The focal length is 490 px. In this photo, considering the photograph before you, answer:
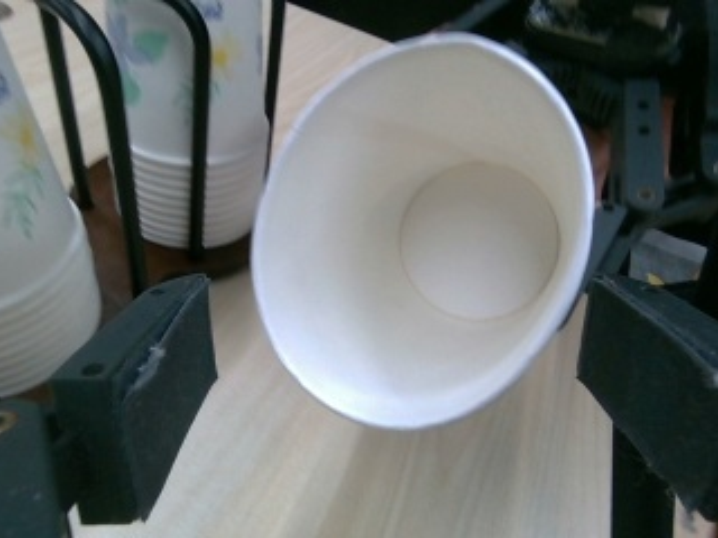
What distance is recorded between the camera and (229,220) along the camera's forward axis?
233mm

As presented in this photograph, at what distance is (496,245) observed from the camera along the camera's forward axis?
153mm

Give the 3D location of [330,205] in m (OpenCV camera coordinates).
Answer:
(-0.007, -0.016, 0.124)

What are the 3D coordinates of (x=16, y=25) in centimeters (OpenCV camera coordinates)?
(-26.4, -18.8, 36.5)

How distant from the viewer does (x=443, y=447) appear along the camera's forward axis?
0.681 feet

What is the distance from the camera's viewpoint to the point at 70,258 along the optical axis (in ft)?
0.53

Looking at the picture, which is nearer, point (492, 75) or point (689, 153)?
point (492, 75)

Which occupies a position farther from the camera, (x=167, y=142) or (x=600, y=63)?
(x=167, y=142)

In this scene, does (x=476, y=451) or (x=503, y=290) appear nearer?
(x=503, y=290)

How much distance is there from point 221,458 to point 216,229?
10.4 centimetres

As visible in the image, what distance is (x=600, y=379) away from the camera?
0.285 feet

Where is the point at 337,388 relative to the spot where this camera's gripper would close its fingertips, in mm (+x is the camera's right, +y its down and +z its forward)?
(-13, 20, -8)

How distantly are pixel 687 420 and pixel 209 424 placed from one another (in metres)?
0.17

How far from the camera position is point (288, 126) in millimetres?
356

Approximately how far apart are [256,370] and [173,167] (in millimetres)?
93

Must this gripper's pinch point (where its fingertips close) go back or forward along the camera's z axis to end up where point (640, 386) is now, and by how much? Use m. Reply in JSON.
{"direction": "back", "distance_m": 0.037}

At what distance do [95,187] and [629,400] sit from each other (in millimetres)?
257

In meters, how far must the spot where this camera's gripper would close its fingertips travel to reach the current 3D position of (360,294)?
0.03

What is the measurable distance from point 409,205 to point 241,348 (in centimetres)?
10.8

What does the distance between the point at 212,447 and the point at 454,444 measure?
101 mm

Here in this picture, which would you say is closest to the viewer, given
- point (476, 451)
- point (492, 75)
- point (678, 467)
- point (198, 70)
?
point (678, 467)

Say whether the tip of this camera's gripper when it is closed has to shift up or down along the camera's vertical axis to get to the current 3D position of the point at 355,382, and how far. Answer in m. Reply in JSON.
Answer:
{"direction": "down", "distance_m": 0.019}

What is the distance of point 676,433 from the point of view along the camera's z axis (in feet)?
0.22

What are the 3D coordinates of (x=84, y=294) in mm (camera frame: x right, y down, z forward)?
(-101, 9, 175)

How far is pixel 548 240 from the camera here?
146 mm

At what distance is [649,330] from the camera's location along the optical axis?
0.243 feet

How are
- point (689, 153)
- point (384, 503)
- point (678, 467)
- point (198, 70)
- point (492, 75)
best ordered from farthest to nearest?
point (384, 503), point (198, 70), point (689, 153), point (492, 75), point (678, 467)
